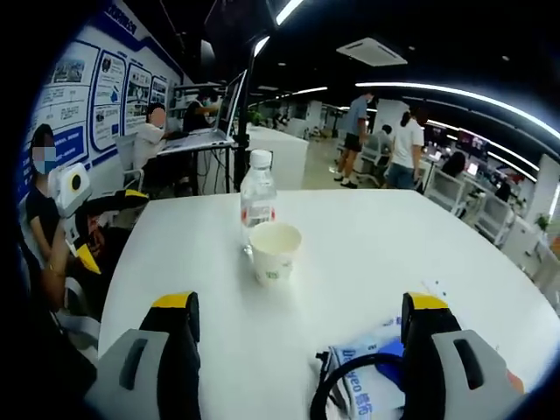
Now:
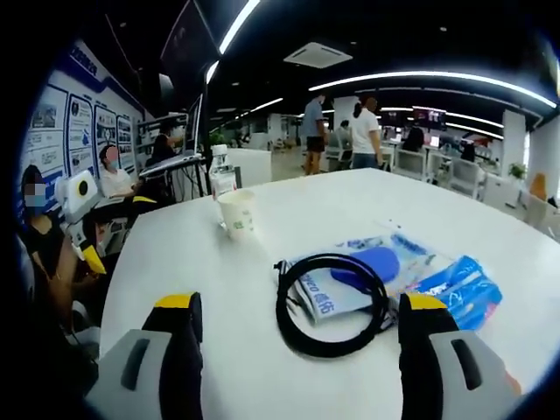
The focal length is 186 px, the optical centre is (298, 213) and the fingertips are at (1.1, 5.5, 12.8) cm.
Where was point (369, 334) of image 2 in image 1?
out of view
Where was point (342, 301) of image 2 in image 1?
[380, 401]
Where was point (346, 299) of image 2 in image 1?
[384, 399]
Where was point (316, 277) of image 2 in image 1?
[361, 372]
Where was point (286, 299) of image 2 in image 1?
[326, 400]
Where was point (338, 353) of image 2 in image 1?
out of view
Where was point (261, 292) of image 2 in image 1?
[293, 373]
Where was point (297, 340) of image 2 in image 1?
out of view
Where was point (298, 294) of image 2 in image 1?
[339, 392]
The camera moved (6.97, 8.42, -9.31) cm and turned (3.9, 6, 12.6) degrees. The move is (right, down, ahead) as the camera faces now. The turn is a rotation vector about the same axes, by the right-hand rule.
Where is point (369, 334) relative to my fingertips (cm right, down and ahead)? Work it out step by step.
In image 1: out of view, so can't triangulate
Estimated depth ≈ 15.3 cm
Right of the camera ≈ 7.5 cm
Down from the camera ≈ 12.6 cm
Offset = (right, down, depth) − fingertips = (7.5, 12.6, 15.3) − (1.1, 5.5, 12.8) = (6.4, 7.1, 2.5) cm
Between the fingers? no
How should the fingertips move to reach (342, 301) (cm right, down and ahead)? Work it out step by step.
In image 1: (380, 401)
Lens distortion: too large to triangulate
Estimated depth ≈ 19.5 cm
Right of the camera ≈ 5.2 cm
Down from the camera ≈ 10.3 cm
Offset = (right, down, depth) − fingertips = (5.2, 10.3, 19.5) − (1.1, 5.5, 12.8) = (4.1, 4.8, 6.7) cm
Between the fingers? no
